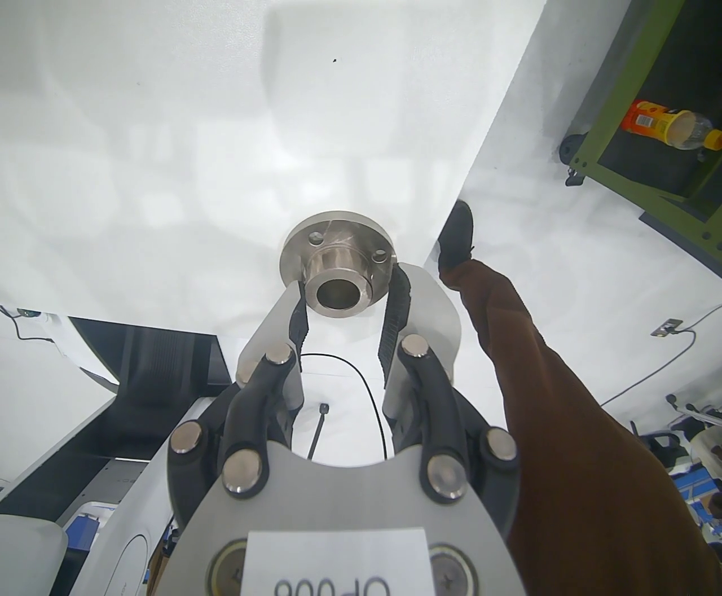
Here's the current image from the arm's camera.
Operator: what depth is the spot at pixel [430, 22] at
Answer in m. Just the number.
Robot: 0.075
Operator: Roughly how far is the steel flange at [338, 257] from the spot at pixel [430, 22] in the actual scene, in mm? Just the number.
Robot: 84
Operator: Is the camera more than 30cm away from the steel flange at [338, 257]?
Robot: No.
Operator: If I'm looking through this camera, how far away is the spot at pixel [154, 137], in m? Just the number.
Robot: 0.095
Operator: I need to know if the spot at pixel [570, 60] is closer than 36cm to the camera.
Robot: No.
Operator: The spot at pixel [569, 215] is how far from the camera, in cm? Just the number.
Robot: 80.6
